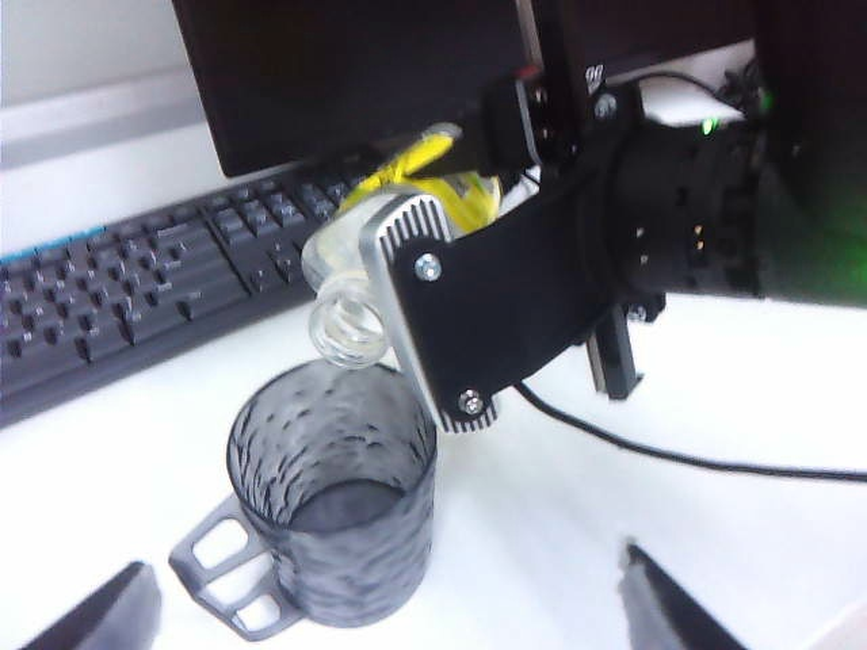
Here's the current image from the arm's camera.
### If this photo were mirrored horizontally, on which side of the gripper would the black monitor appear, right or left?
Right.

### With the gripper at the image centre, which of its sides is more likely to bump the black monitor, right or left?
Left.

### If the arm jogs its gripper a bit to the right in the camera image, does that move it away from or toward the cup?
Away from.

